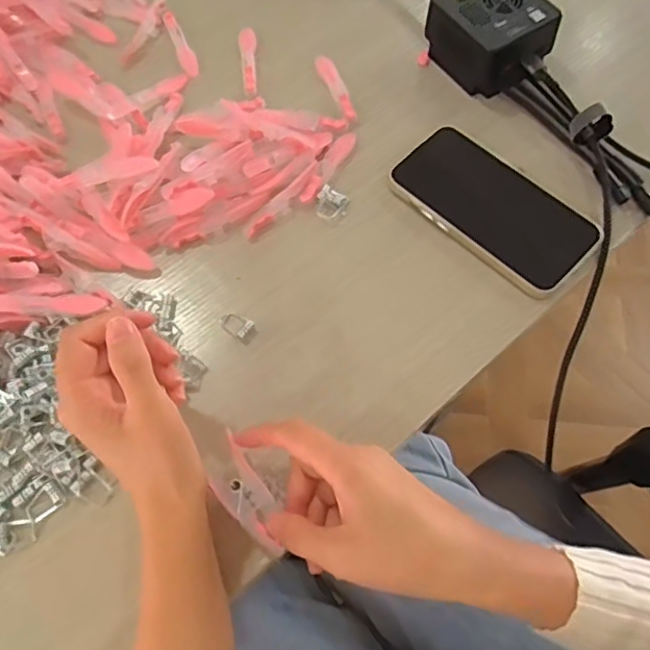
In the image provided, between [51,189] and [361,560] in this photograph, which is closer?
[361,560]

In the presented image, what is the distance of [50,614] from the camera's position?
0.33m

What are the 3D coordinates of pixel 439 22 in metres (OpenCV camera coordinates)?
(0.089, -0.236, 0.456)

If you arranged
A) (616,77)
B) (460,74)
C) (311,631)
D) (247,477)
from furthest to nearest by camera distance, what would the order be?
(616,77)
(460,74)
(311,631)
(247,477)

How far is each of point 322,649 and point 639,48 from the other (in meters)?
0.55

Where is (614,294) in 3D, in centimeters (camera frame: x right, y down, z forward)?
(58.7, -6.2, 118.9)

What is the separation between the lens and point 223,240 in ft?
1.39

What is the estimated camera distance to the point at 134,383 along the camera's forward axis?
28.0 centimetres

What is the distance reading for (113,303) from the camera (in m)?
0.40

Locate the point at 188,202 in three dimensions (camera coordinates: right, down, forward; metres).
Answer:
(-0.096, -0.086, 0.410)

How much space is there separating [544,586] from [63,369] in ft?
0.84

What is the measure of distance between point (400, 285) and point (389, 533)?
0.18 meters

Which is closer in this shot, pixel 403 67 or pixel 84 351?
pixel 84 351

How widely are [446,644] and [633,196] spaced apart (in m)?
0.35

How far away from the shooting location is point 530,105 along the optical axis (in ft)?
1.50

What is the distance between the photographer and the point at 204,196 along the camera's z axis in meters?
0.41

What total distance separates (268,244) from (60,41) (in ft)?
0.91

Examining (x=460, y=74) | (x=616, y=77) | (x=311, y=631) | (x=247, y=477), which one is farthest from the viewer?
(x=616, y=77)

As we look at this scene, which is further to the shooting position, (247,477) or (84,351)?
(247,477)

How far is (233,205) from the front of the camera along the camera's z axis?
427mm

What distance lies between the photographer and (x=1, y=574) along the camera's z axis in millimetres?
337

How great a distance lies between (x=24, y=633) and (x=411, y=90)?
46.1cm

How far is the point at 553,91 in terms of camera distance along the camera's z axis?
44.6 centimetres
